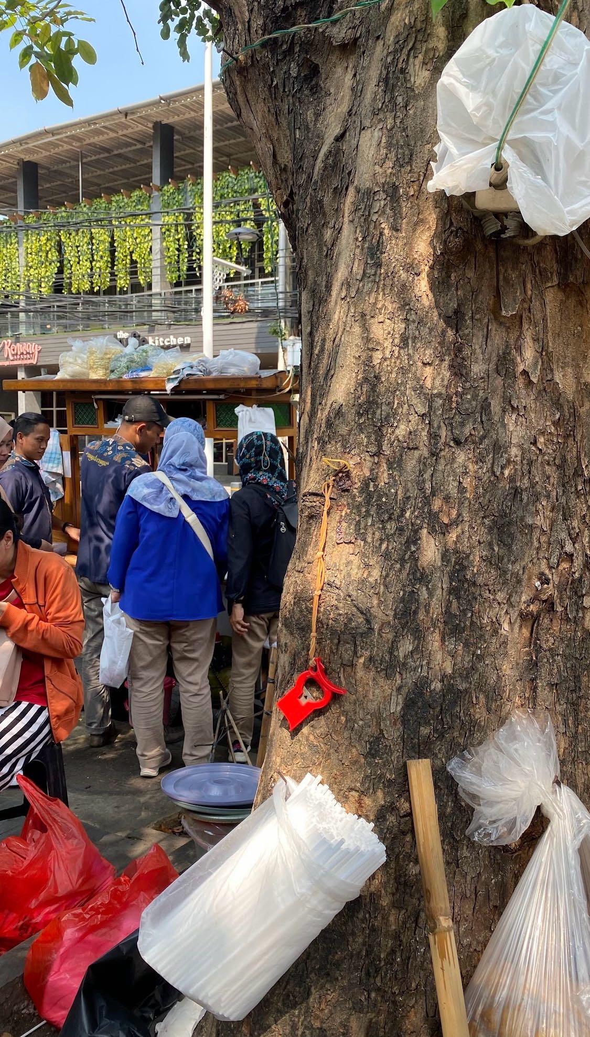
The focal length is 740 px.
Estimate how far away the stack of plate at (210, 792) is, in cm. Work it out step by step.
Opposite edges: (160, 782), (255, 795)
Physical span ≈ 38.2 cm
Span in pixels = sqrt((255 - 160)^2 + (795 - 782)^2) = 96 px
Distance = focal length * physical span / span in pixels = 740 * 38.2 / 96 = 294.5 cm
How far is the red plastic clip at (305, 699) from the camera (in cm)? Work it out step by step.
Opposite edges: (289, 730), (342, 688)
Physical span ≈ 15.2 cm
Span in pixels = sqrt((342 - 289)^2 + (730 - 688)^2) = 68 px
Distance = focal length * physical span / span in pixels = 740 * 15.2 / 68 = 165.4 cm
